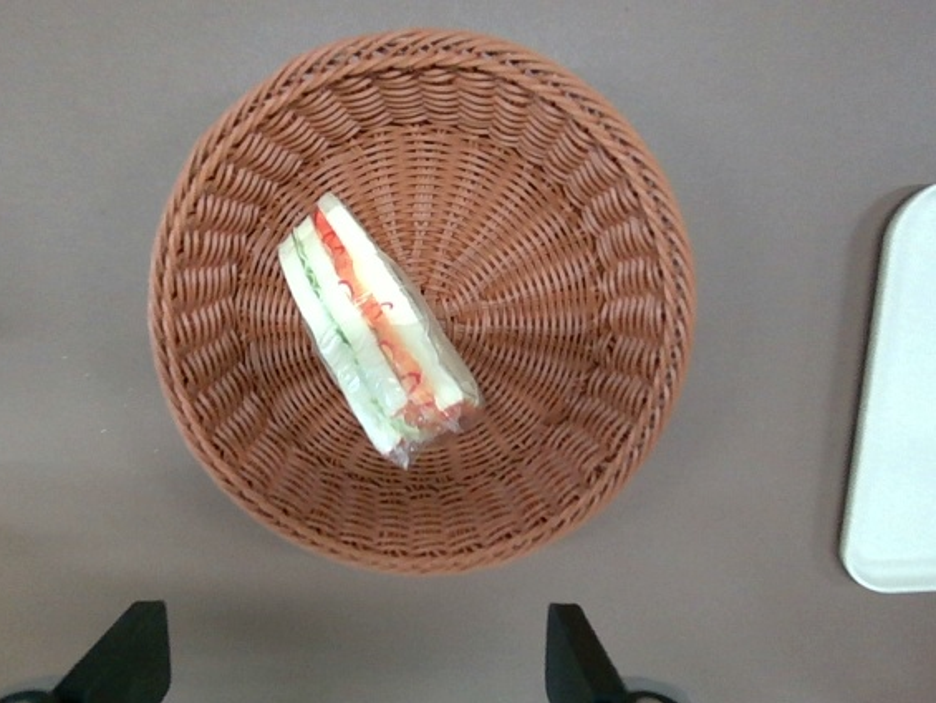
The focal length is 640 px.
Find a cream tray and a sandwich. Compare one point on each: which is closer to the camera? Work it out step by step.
Cream tray: at (897, 431), depth: about 41.2 cm
Sandwich: at (371, 334), depth: about 30.4 cm
Depths: 30.4 < 41.2
Closer to the camera: sandwich
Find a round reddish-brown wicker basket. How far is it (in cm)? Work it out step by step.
Pixel: (572, 214)
Edge pixels: (149, 301), (693, 301)
Size in the image = 693 - 149 = 544 px
True size: about 28.8 cm
Depth = focal length * true size / size in the image = 640 * 28.8 / 544 = 33.9 cm
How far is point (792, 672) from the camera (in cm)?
46.6
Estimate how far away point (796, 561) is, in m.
0.441
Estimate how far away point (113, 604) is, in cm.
46.3
